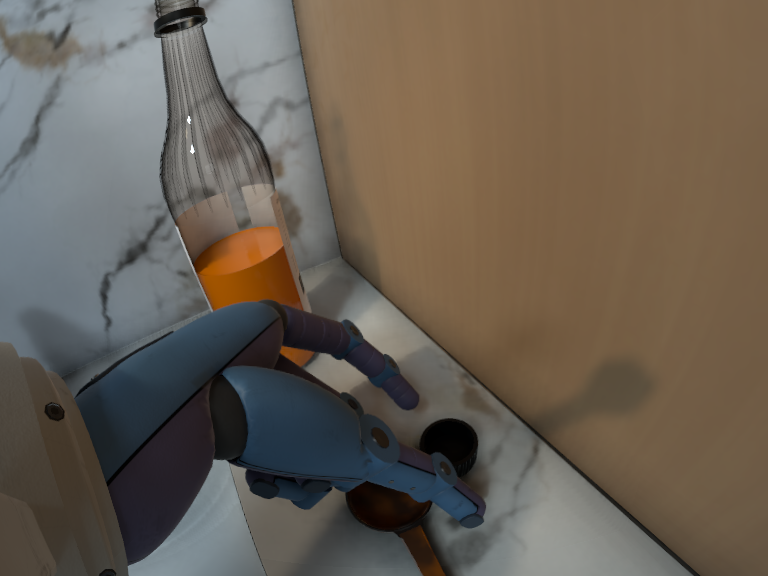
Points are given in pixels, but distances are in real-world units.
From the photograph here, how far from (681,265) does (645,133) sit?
43 millimetres

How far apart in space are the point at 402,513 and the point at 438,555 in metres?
0.03

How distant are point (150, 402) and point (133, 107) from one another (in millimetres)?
309

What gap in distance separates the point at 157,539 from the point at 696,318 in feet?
0.53

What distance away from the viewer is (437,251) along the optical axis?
0.735 feet

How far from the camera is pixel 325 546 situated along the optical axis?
0.15 meters

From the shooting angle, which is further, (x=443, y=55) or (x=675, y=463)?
(x=443, y=55)

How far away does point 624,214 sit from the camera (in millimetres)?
101

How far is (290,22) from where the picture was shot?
0.878ft

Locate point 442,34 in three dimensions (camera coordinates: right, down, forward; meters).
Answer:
(0.028, -0.119, 0.137)

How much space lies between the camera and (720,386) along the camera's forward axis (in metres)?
0.08

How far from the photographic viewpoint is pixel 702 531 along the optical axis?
3.48 inches

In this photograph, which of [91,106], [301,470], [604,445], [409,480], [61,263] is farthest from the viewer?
[61,263]

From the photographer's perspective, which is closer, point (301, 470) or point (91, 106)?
point (301, 470)

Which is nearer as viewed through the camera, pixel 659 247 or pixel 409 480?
pixel 659 247

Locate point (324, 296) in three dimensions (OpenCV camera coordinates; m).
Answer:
(-0.059, 0.008, 0.351)

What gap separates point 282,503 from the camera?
17.6cm

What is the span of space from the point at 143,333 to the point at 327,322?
29.1 cm

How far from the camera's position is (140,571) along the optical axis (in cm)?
22.8

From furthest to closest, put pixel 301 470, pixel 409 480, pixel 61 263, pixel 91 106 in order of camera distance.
pixel 61 263, pixel 91 106, pixel 409 480, pixel 301 470

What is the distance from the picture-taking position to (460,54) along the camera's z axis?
0.442 ft

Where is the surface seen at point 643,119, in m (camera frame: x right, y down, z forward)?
(0.079, -0.052, 0.080)

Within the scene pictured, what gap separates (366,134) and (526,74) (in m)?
0.15
